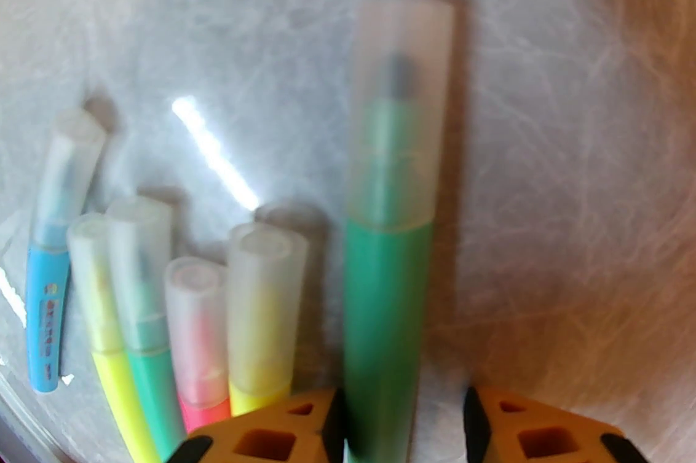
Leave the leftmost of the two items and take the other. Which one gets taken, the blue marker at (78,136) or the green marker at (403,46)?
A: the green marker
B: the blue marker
A
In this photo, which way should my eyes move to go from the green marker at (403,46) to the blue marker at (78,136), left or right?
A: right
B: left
B
